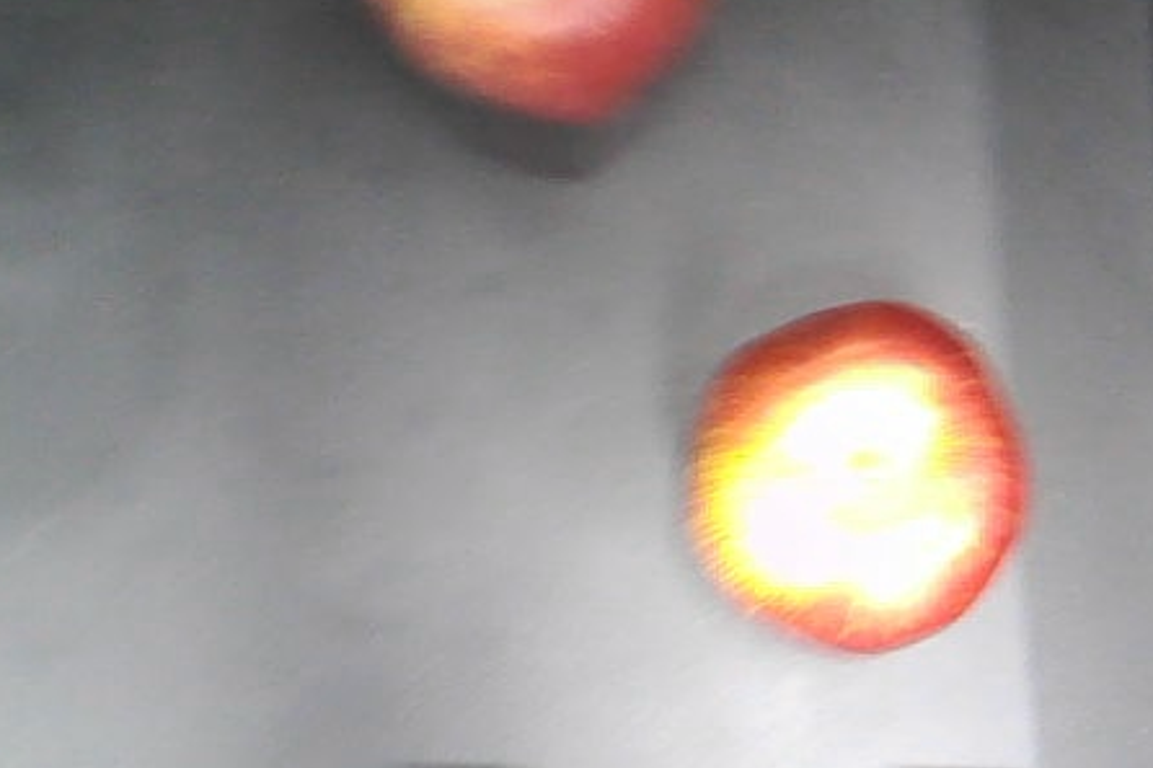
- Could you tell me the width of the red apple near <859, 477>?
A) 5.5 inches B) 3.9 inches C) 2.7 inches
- C) 2.7 inches
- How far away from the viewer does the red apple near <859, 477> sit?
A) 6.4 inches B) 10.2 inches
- B) 10.2 inches
